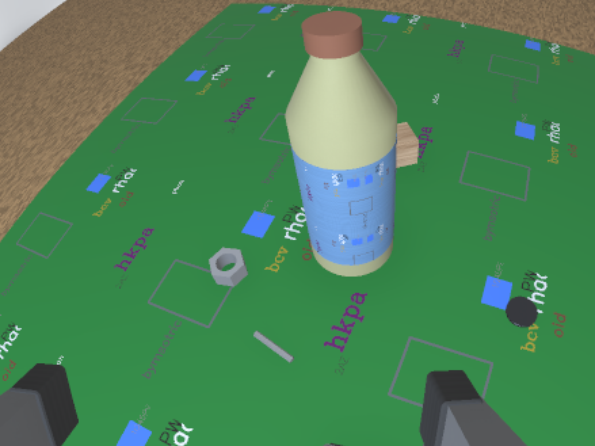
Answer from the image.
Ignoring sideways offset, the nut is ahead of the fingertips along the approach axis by 24 cm.
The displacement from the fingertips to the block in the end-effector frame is 10 cm to the right, 6 cm up and 29 cm forward.
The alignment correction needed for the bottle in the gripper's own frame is 4 cm to the right and 6 cm up.
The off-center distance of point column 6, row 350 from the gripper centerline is 25 cm to the left.
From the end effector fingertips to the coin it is 25 cm.
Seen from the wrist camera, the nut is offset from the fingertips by 5 cm to the left.
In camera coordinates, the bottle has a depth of 23 cm.
